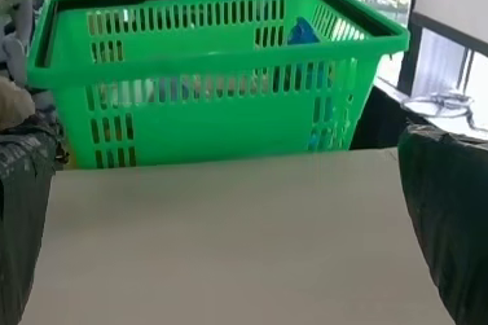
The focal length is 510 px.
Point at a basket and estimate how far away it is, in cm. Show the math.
Location: (271, 96)
Endpoints: (33, 85), (380, 59)
Size in pixels = sqrt((380 - 33)^2 + (85 - 59)^2) = 348 px
Real size ≈ 35.6 cm
Depth = focal length * real size / size in pixels = 510 * 35.6 / 348 = 52.2 cm
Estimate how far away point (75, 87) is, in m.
0.50
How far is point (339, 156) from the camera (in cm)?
53.0
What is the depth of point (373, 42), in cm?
52.2
